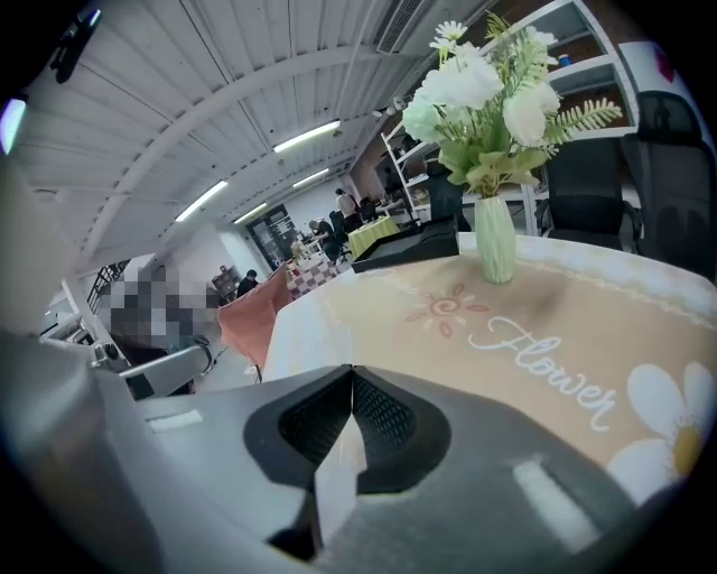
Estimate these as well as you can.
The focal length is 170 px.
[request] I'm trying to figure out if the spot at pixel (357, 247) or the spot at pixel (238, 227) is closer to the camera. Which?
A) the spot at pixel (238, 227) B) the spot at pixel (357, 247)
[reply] B
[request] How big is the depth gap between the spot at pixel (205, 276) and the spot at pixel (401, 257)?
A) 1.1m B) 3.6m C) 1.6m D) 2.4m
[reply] B
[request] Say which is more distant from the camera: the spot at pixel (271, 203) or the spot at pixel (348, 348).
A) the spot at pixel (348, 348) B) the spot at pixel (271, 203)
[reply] B
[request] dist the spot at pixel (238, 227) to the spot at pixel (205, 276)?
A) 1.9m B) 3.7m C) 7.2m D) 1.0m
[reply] A
